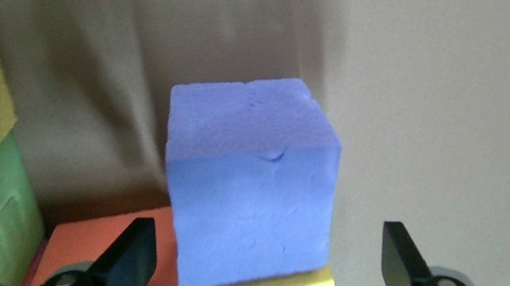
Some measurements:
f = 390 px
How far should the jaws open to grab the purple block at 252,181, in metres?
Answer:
0.055 m
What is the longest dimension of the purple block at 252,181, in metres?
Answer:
0.079 m
